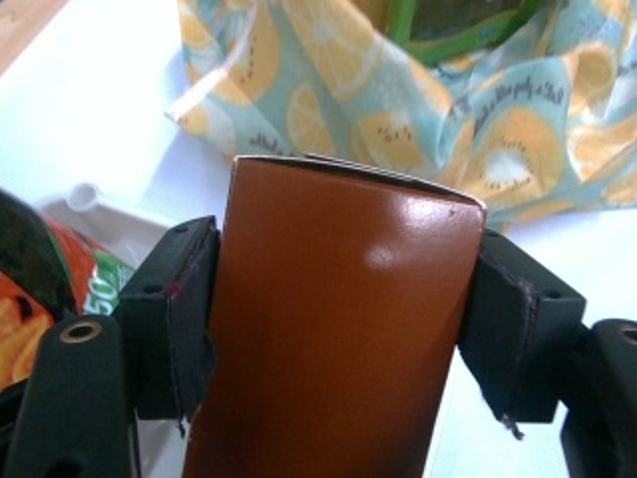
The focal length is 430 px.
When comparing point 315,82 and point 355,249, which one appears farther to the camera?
point 315,82

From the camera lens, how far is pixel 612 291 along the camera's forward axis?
0.723 feet

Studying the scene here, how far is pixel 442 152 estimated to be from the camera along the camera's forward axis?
160 mm

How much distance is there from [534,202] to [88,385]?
0.653 ft

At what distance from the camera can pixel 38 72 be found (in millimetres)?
296

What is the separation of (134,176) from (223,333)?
0.647ft

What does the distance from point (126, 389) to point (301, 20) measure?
0.153 metres

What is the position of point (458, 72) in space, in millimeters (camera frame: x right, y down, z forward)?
(88, -105, 278)

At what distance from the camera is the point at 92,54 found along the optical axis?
0.991ft

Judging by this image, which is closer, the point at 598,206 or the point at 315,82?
the point at 315,82

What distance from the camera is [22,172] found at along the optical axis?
0.850ft

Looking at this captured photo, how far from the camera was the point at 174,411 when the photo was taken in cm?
7.4

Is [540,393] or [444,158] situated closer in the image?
[540,393]

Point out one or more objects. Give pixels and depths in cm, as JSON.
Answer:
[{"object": "box", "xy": [337, 397], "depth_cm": 8.9}]

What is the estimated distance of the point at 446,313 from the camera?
3.46 inches

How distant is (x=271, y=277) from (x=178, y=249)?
2.0 centimetres

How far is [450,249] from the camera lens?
86 millimetres

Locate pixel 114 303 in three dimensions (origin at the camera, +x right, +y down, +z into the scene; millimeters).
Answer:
(-78, 25, 161)
